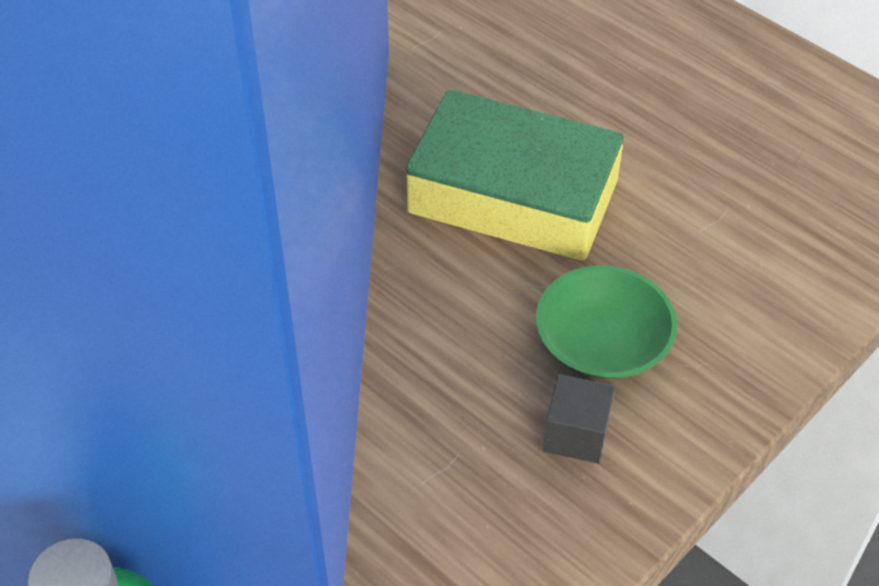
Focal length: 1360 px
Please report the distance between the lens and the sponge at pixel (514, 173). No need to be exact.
Close to 79 cm.
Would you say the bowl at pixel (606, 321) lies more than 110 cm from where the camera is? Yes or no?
No.
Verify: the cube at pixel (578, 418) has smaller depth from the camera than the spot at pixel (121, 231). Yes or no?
No.
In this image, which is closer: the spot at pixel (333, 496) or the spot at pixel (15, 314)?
The spot at pixel (15, 314).
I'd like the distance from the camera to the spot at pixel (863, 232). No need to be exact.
The spot at pixel (863, 232) sits about 82 cm away.
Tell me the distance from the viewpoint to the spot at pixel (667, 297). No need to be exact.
Its depth is about 76 cm.
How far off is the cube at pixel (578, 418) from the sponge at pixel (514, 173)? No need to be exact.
Around 17 cm, point to point.
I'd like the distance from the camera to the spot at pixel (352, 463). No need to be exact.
About 71 cm from the camera.
